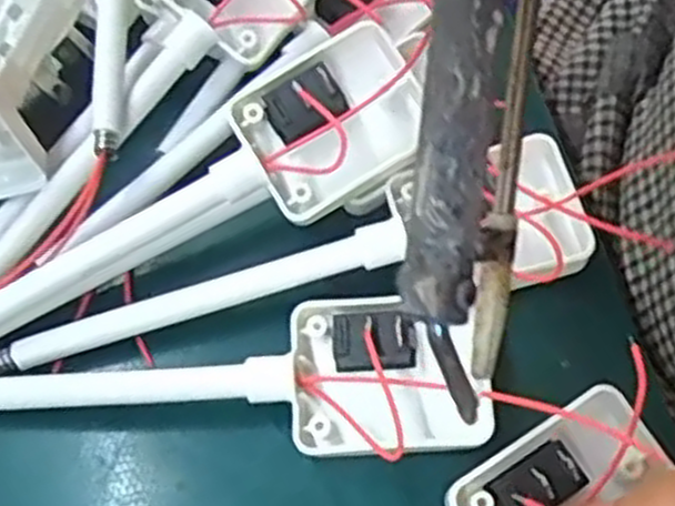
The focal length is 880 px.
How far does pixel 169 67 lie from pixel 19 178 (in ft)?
0.17

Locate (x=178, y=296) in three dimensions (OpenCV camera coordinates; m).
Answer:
(-0.041, 0.012, 0.232)

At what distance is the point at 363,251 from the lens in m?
0.23

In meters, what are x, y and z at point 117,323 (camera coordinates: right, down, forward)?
(-0.057, 0.018, 0.232)

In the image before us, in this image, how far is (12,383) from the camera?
0.22m

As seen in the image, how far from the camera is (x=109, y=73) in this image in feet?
0.81

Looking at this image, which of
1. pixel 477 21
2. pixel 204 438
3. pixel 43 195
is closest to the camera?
pixel 477 21

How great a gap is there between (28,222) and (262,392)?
84mm

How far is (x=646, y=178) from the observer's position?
0.34 m

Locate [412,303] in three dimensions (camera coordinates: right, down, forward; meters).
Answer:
(0.013, 0.009, 0.154)

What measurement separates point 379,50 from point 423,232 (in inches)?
3.86

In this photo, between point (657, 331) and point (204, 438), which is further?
point (657, 331)

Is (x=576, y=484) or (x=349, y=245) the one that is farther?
(x=349, y=245)

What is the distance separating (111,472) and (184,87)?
4.42 inches

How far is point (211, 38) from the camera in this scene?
255 mm

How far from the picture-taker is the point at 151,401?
218 millimetres

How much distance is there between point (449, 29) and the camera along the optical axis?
14.9 centimetres

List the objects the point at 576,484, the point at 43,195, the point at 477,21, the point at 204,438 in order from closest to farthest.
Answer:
the point at 477,21
the point at 576,484
the point at 204,438
the point at 43,195

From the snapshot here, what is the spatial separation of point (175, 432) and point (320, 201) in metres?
0.07

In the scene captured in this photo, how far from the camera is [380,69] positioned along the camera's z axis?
0.24 m

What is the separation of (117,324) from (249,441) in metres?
0.05

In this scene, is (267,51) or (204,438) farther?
(267,51)

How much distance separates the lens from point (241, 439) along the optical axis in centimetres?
21.7
